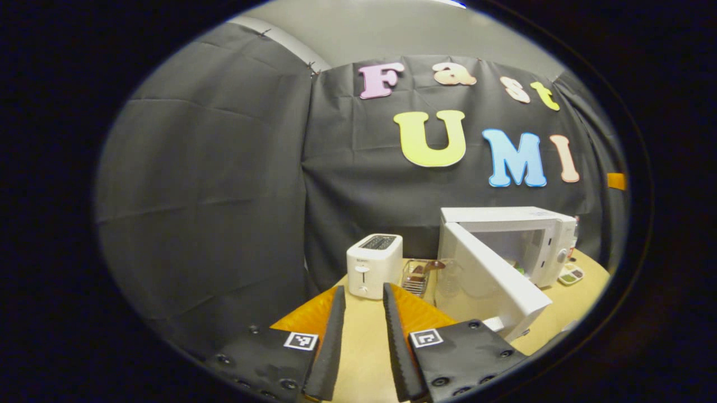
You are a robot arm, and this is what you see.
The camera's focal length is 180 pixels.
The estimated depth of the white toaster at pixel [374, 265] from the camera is 453 millimeters.
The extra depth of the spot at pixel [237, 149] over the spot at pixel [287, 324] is 477 millimeters.
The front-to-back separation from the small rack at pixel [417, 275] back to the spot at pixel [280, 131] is 291 millimeters.
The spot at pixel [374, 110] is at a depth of 808 millimeters.
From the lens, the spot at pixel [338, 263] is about 932 millimeters away.
